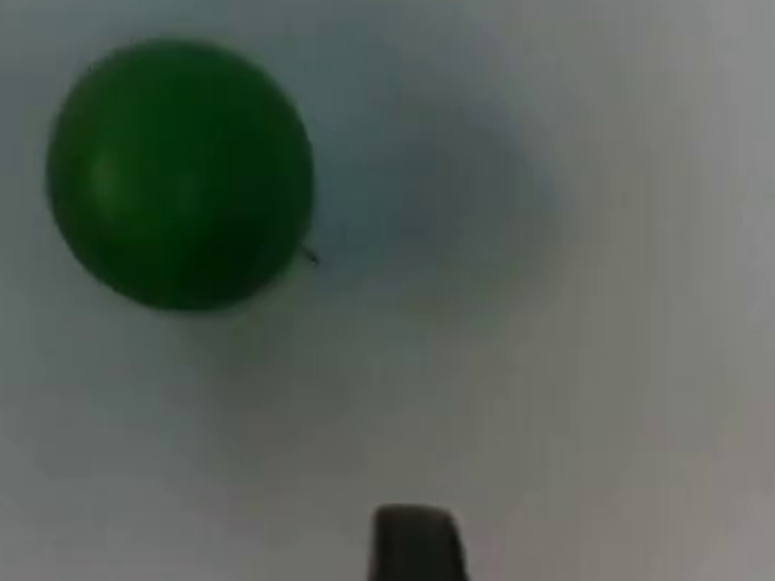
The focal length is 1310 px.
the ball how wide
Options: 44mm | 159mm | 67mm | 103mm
44mm
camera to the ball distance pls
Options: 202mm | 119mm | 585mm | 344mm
202mm
